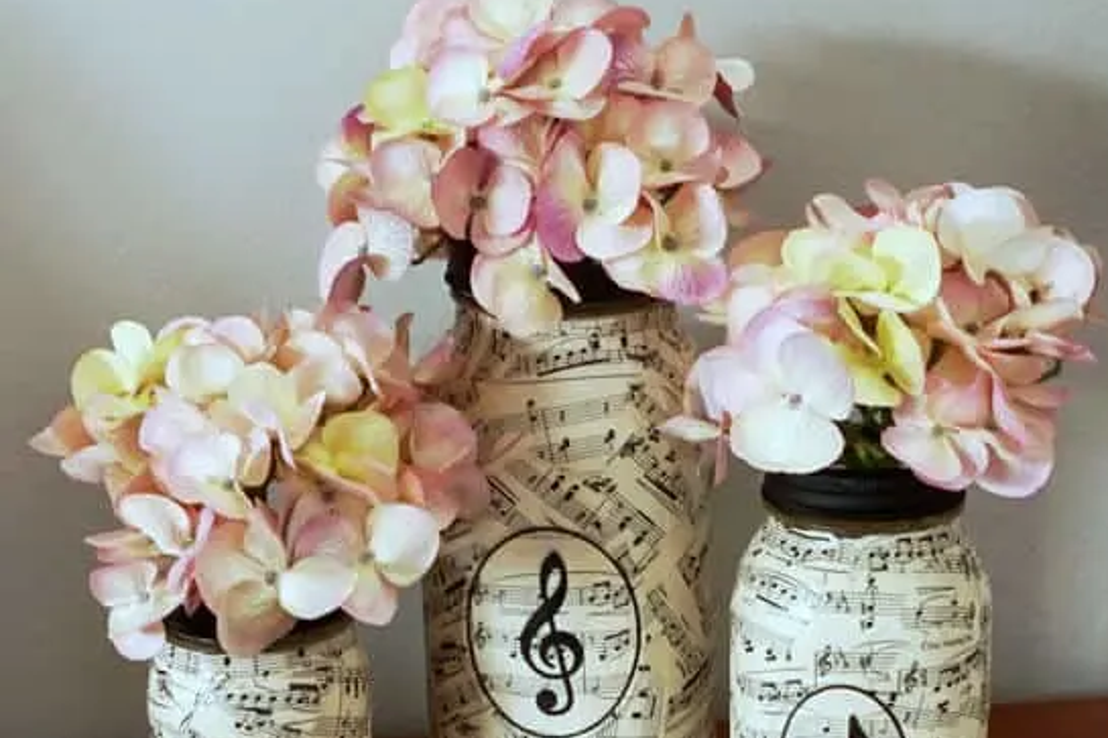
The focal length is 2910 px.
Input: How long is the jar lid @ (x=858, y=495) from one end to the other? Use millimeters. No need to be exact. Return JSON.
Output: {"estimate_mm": 62}
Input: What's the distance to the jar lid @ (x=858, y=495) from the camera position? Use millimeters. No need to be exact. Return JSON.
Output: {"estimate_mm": 891}
